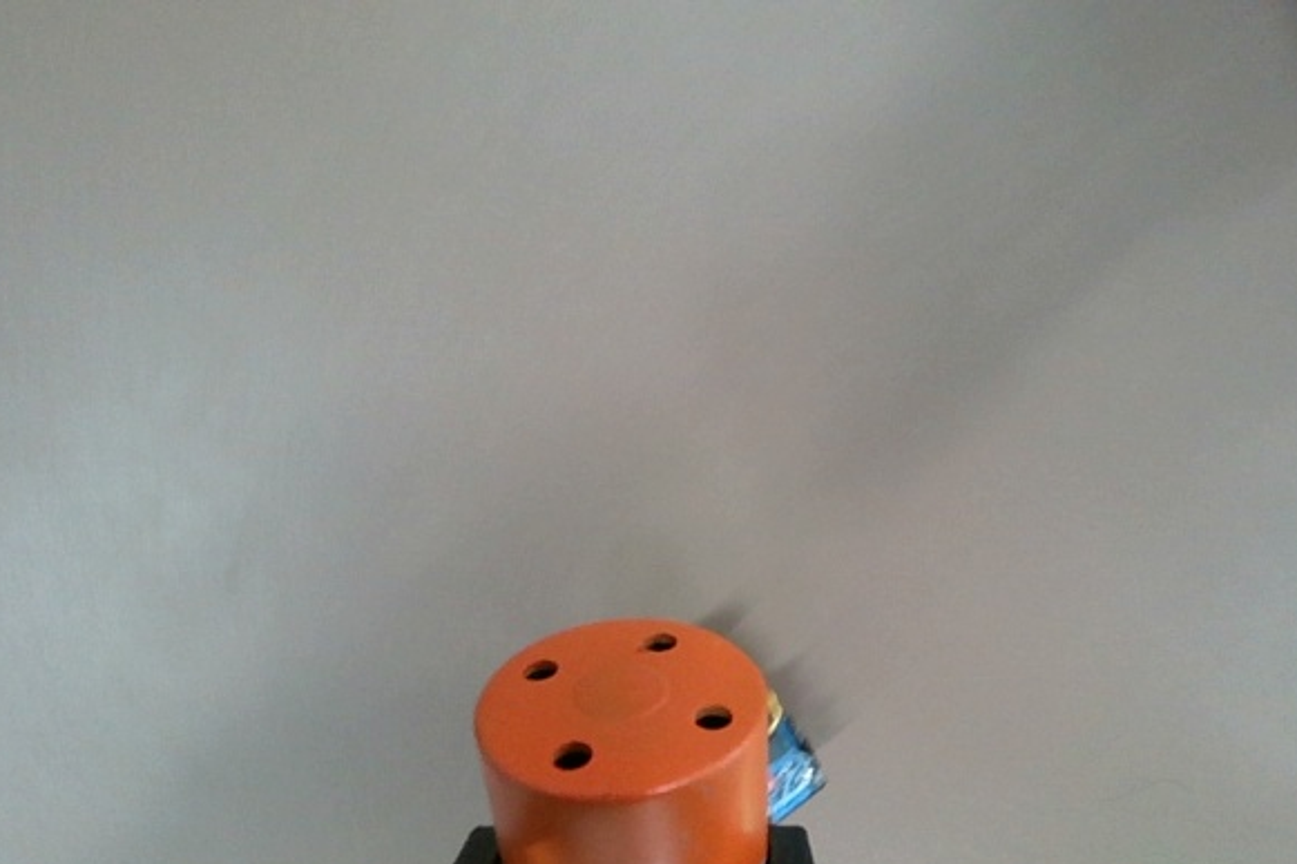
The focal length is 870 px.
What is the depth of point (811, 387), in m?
0.301
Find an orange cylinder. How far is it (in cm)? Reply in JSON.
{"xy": [621, 731], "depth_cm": 12.4}
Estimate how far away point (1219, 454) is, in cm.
33.1
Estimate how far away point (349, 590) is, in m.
0.307
